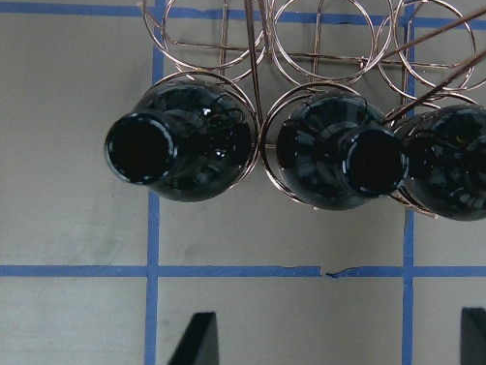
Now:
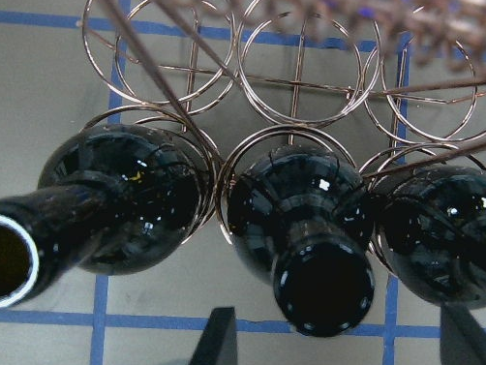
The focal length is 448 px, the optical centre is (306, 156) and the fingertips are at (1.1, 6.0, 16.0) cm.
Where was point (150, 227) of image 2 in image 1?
[218, 159]
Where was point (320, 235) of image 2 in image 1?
[364, 127]
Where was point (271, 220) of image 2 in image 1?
[316, 148]
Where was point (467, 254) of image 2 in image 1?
[474, 166]
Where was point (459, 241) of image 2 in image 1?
[466, 157]
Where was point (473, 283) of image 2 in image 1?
[482, 188]
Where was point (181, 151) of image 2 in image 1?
[236, 101]
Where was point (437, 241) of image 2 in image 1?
[448, 162]
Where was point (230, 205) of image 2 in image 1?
[278, 145]
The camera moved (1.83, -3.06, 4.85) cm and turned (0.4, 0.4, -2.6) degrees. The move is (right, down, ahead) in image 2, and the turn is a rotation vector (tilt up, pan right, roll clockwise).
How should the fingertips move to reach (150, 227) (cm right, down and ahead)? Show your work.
Match in image 1: (218, 159)
Lens distortion: small
Corrected for the turn = (218, 159) rotated by (-0.4, -0.4, 2.6) degrees = (215, 158)
Parallax in y = 158 − 227 = -69 px
Pixels from centre = 158 − 156 = 2 px
Depth = (focal length × move down − pixels from centre × move ahead) ÷ parallax = (448 × (-3.06) − 2 × 4.85) ÷ (-69) = (-1370.88 − 9.7) ÷ (-69) = -1380.58 ÷ (-69) = 20.0 cm
Right of the camera = (x − centre x) × depth ÷ focal length = (150 − 306) × 20.0 ÷ 448 = -7.0 cm
Down from the camera = (y − centre y) × depth ÷ focal length = (227 − 156) × 20.0 ÷ 448 = 3.2 cm
From the fingertips = (right, down, depth) − fingertips = (-7.0, 3.2, 20.0) − (1.1, 6.0, 16.0) = (-8.1, -2.8, 4.0) cm
Between the fingers? no
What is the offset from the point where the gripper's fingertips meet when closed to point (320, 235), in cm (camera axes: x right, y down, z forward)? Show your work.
Match in image 1: (364, 127)
Lens distortion: small
Corrected for the turn = (364, 127) rotated by (-0.4, -0.4, 2.6) degrees = (362, 133)
Parallax in y = 133 − 235 = -102 px
Pixels from centre = 133 − 156 = -23 px
Depth = (focal length × move down − pixels from centre × move ahead) ÷ parallax = (448 × (-3.06) − (-23) × 4.85) ÷ (-102) = (-1370.88 − (-111.55)) ÷ (-102) = -1259.33 ÷ (-102) = 12.3 cm
Right of the camera = (x − centre x) × depth ÷ focal length = (320 − 306) × 12.3 ÷ 448 = 0.4 cm
Down from the camera = (y − centre y) × depth ÷ focal length = (235 − 156) × 12.3 ÷ 448 = 2.2 cm
From the fingertips = (right, down, depth) − fingertips = (0.4, 2.2, 12.3) − (1.1, 6.0, 16.0) = (-0.7, -3.8, -3.7) cm
Between the fingers? no
